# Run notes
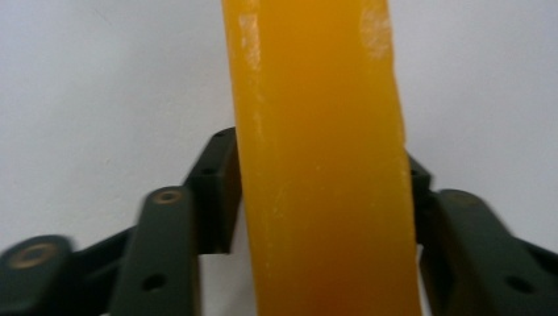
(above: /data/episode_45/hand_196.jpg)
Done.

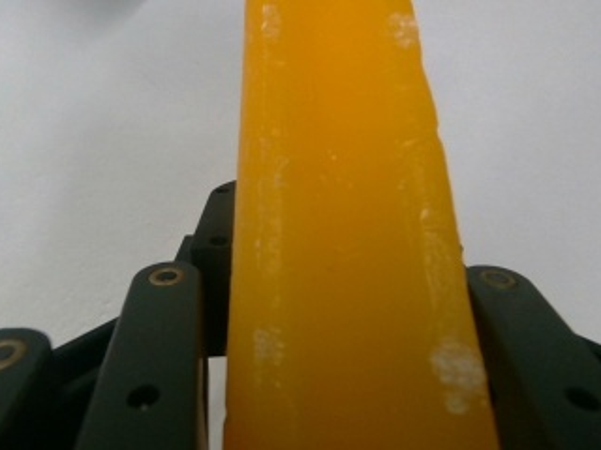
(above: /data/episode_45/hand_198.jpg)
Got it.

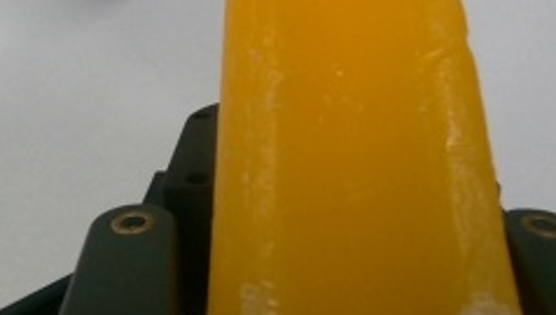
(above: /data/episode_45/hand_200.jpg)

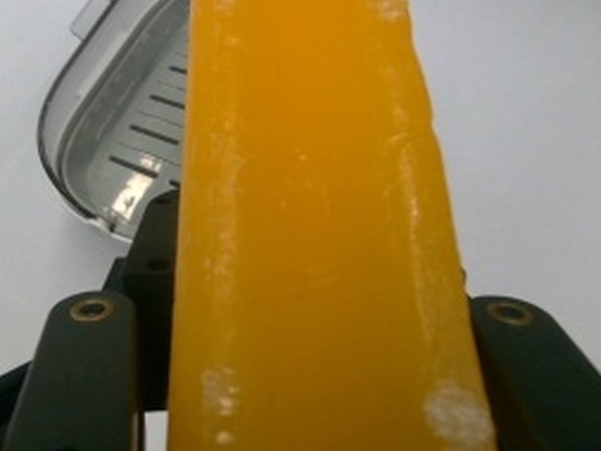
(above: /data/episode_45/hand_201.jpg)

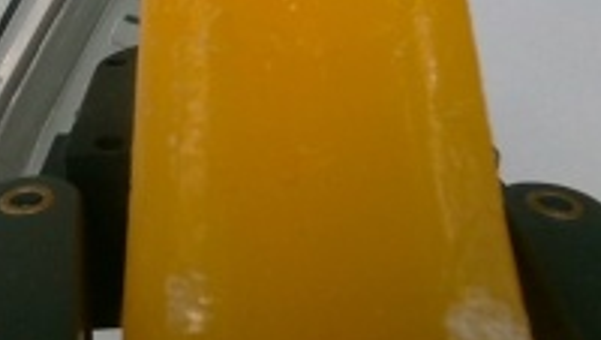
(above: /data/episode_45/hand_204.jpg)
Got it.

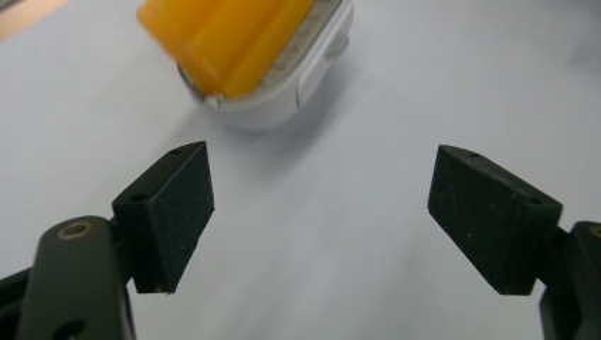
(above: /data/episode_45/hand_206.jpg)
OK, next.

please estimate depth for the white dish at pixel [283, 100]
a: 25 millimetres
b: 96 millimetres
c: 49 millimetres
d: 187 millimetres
d: 187 millimetres
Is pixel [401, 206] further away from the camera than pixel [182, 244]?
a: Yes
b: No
a: Yes
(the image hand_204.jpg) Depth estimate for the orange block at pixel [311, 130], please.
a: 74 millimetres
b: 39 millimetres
a: 74 millimetres
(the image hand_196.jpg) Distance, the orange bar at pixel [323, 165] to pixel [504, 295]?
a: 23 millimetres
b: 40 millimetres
b: 40 millimetres
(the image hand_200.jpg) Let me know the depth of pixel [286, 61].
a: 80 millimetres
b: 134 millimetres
a: 80 millimetres
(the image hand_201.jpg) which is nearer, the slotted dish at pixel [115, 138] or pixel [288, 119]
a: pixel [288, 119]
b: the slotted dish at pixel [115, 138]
a: pixel [288, 119]
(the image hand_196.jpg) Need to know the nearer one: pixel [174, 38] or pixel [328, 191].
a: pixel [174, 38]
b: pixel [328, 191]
b: pixel [328, 191]
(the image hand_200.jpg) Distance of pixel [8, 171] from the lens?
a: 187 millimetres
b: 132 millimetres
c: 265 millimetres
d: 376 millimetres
a: 187 millimetres
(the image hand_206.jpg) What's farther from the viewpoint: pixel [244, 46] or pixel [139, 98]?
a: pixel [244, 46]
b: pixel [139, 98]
b: pixel [139, 98]
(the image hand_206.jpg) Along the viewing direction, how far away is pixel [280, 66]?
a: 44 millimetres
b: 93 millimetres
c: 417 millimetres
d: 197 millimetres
d: 197 millimetres
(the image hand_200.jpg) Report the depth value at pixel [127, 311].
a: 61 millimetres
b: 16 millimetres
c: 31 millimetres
a: 61 millimetres
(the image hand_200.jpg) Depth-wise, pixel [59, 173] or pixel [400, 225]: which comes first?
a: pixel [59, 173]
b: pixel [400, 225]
b: pixel [400, 225]
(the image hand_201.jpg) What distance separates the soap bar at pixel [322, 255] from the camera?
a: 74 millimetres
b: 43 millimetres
a: 74 millimetres
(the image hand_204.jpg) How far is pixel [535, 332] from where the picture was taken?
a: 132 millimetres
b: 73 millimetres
b: 73 millimetres
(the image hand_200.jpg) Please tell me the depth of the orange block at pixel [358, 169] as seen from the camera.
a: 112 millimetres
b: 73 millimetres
b: 73 millimetres
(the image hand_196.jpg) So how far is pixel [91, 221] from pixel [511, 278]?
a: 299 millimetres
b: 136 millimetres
b: 136 millimetres
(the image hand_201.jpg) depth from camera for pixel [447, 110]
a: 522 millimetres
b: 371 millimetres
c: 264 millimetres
c: 264 millimetres
